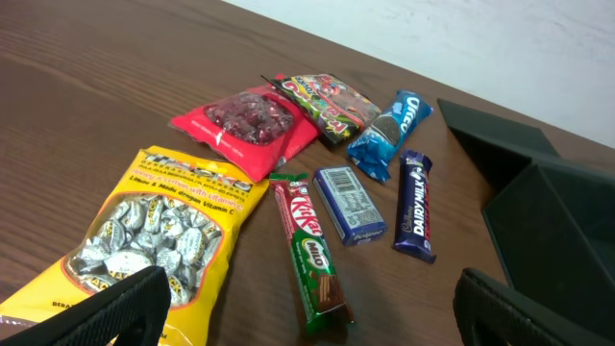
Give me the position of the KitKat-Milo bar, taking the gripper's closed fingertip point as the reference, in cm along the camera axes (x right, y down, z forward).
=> (1.2, 5.7, 11.8)
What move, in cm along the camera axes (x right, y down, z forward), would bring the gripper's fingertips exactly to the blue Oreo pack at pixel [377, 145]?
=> (7.0, -6.2, 22.4)
